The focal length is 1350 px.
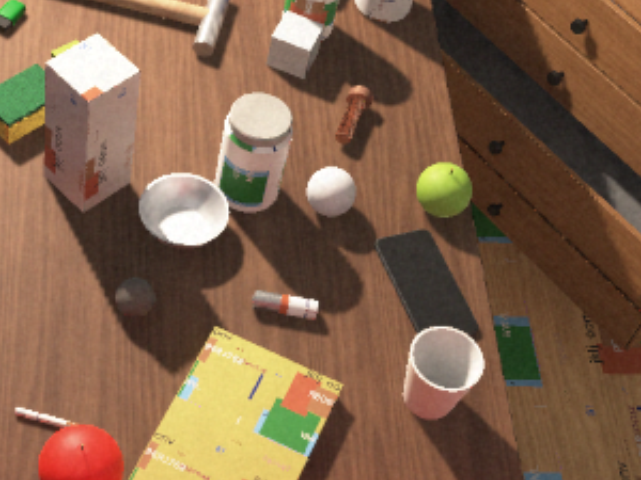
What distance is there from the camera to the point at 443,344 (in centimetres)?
142.4

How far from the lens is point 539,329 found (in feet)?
8.780

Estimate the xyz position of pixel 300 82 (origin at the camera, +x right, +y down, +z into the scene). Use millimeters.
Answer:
(-26, -198, 1690)

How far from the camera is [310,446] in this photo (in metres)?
1.364

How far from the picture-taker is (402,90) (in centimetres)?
171.1

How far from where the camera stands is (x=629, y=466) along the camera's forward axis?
252.8 cm

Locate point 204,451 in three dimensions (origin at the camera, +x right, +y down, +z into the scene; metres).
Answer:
(-0.116, 0.212, 1.339)

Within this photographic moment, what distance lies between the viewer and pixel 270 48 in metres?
1.673

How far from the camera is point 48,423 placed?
1347mm

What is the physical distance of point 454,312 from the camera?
4.959 feet
